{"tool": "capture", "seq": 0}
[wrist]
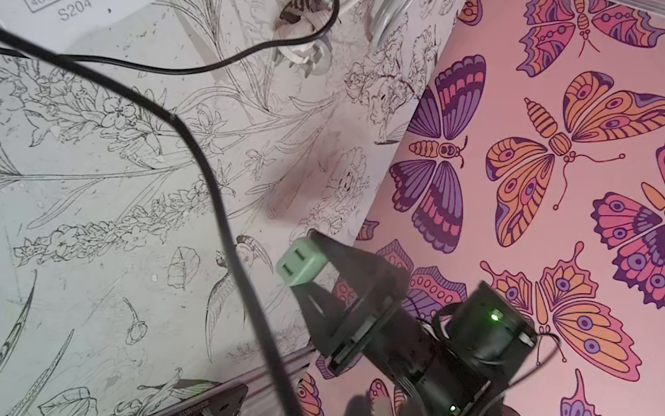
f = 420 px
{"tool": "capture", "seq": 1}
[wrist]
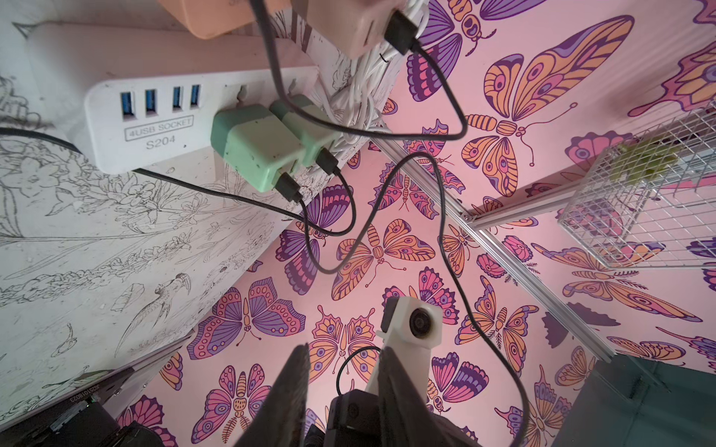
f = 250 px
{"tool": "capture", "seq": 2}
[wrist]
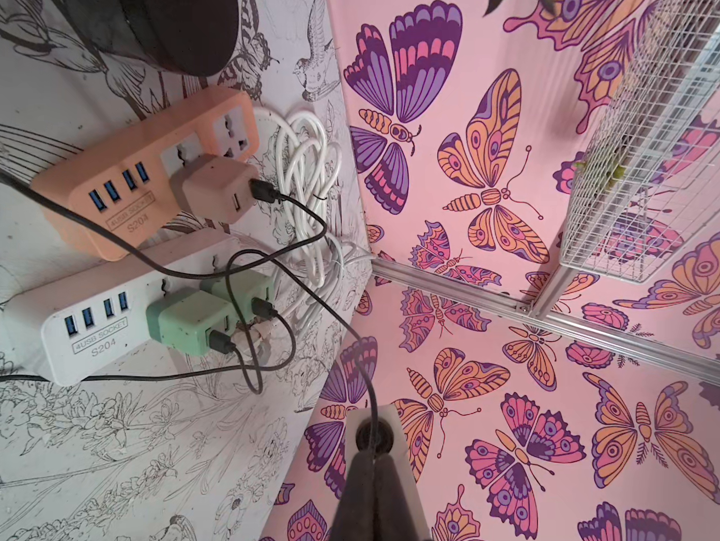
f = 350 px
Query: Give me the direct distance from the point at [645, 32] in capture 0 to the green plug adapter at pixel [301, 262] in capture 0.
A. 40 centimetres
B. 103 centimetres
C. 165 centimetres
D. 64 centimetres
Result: D. 64 centimetres
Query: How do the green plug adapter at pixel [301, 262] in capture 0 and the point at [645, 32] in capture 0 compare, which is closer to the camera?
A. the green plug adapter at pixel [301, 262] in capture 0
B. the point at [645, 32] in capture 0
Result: A. the green plug adapter at pixel [301, 262] in capture 0
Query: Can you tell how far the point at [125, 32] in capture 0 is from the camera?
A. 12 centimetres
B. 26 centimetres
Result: B. 26 centimetres
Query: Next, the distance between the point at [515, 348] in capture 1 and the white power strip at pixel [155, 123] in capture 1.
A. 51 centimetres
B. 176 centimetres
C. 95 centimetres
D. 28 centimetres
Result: C. 95 centimetres
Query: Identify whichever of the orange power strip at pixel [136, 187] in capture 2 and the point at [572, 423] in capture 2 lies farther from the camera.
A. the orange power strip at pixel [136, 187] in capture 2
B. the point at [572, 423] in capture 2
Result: B. the point at [572, 423] in capture 2
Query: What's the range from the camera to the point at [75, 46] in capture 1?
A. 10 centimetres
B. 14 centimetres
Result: A. 10 centimetres
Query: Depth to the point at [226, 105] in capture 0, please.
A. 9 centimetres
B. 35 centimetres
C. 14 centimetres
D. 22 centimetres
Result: B. 35 centimetres
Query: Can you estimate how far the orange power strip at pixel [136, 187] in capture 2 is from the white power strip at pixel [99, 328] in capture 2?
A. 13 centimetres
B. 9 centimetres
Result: B. 9 centimetres
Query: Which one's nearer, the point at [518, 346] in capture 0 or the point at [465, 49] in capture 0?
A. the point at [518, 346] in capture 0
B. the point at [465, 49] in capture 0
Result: A. the point at [518, 346] in capture 0
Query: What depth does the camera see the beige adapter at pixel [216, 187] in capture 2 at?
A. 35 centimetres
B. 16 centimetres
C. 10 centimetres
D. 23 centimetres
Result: D. 23 centimetres
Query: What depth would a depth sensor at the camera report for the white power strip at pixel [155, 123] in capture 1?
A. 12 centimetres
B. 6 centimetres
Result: A. 12 centimetres
